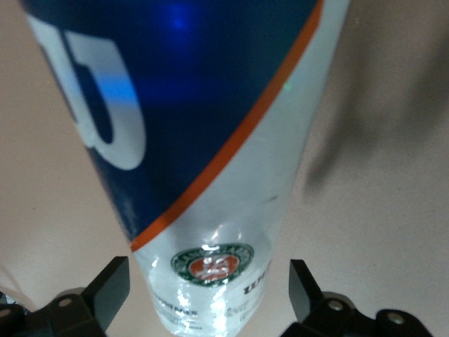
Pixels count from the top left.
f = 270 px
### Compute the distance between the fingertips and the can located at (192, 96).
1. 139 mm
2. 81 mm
1.

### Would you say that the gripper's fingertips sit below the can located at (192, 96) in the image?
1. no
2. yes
2.

